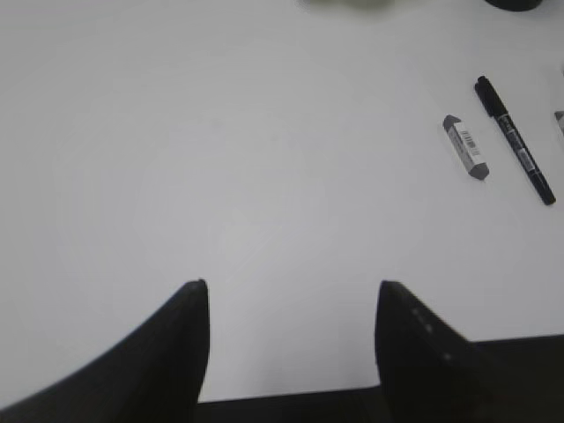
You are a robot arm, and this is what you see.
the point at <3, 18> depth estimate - 46.4 cm
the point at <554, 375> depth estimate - 30.7 cm
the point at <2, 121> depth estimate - 40.1 cm
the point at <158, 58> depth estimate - 44.0 cm
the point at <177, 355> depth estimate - 9.1 cm
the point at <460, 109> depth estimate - 41.5 cm
